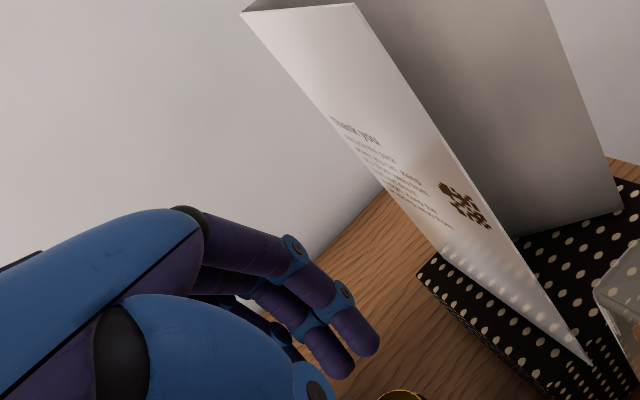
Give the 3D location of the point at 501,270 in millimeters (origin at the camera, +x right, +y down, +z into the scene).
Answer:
(71, 28, 170)

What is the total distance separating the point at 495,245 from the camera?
0.15 m

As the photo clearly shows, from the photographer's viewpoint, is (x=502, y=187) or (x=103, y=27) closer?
(x=502, y=187)

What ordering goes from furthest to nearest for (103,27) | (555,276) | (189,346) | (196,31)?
1. (196,31)
2. (103,27)
3. (555,276)
4. (189,346)

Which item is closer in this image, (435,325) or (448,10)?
(448,10)

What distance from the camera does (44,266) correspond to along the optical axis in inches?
3.22

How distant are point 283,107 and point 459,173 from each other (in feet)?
0.96

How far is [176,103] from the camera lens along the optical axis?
354mm

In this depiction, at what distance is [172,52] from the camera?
340mm

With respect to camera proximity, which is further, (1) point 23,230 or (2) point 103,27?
(1) point 23,230

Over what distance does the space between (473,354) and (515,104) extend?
179 millimetres

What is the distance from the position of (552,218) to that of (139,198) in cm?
31.0

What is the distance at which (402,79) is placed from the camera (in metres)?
0.10

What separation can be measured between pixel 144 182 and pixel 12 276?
30.5 centimetres

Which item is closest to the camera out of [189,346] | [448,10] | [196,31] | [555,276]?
[189,346]

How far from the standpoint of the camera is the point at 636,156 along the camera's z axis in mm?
623

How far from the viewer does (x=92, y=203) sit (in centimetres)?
35.5

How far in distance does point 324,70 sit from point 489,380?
228 mm

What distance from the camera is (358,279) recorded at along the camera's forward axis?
0.40m

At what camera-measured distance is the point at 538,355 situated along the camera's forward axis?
197 mm

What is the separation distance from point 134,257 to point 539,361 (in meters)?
0.18

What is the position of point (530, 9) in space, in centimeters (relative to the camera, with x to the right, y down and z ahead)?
(7.5, -6.8, 15.4)

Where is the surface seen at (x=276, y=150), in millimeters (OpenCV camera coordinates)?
(-40, -46, 402)
